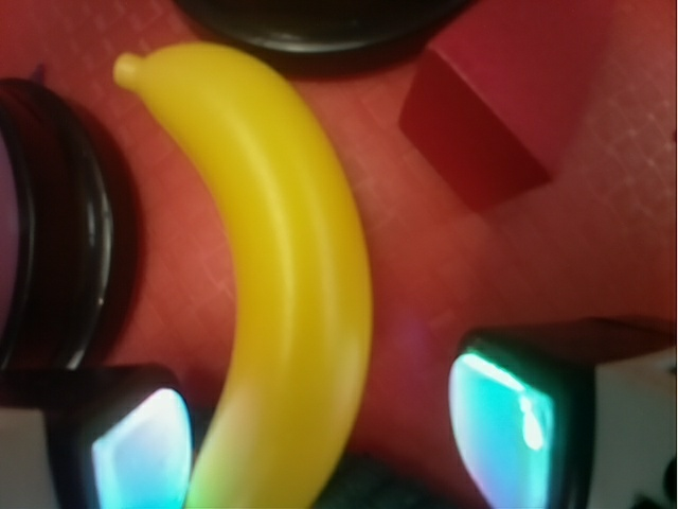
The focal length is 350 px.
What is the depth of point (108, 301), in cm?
7.2
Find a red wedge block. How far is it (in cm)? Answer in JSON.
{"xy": [481, 128], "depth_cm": 5.3}
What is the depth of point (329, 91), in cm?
8.0
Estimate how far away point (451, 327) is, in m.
0.076
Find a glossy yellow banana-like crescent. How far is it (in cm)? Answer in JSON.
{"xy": [286, 266], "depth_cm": 5.5}
